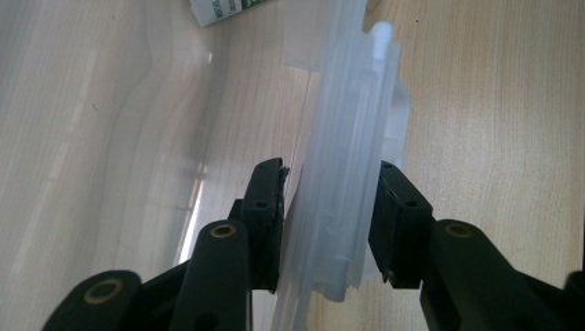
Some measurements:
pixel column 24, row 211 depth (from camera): 15.4 centimeters.
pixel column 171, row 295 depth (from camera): 6.2 centimeters.
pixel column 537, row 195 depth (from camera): 16.5 centimeters.
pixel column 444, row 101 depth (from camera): 17.0 centimeters.
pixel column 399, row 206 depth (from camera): 7.3 centimeters.
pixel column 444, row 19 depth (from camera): 17.5 centimeters.
